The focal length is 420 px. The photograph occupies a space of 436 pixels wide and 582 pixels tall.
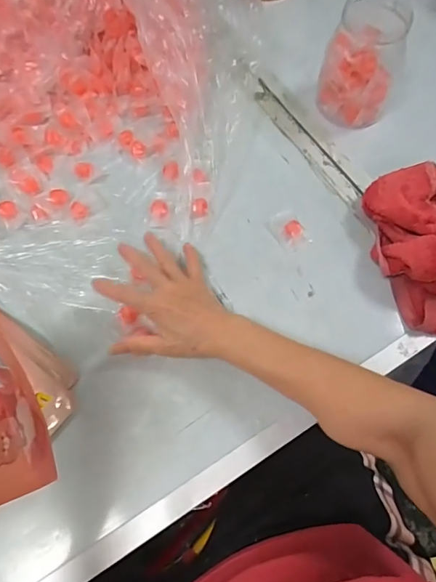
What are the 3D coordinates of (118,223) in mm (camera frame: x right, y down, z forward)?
(-124, -84, 538)

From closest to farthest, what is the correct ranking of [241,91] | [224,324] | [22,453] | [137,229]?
[22,453]
[224,324]
[137,229]
[241,91]

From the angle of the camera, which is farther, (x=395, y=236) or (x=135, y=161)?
(x=135, y=161)

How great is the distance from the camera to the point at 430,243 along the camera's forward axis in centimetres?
45.0

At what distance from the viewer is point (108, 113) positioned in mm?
588

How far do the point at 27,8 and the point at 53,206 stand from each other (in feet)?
0.866

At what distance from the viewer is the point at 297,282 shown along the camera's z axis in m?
0.504

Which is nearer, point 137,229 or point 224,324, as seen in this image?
point 224,324

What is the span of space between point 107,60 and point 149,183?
0.192 metres

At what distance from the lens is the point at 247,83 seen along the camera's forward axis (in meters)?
0.594

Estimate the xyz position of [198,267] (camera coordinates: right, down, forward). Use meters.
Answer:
(-0.023, -0.027, 0.491)

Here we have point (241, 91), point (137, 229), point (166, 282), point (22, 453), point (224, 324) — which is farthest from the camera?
point (241, 91)

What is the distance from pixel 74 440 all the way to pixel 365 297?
1.177 ft

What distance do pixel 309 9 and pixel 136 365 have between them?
62.5cm

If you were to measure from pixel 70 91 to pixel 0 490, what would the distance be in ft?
1.699

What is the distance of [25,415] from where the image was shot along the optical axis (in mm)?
349

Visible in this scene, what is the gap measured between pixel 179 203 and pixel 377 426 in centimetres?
34.8

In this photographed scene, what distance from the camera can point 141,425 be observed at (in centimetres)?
44.7

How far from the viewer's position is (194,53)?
1.872 ft

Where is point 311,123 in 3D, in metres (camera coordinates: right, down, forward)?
(0.132, -0.236, 0.600)

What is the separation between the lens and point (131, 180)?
0.571 m

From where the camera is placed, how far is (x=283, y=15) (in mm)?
690

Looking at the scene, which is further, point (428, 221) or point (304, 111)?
point (304, 111)
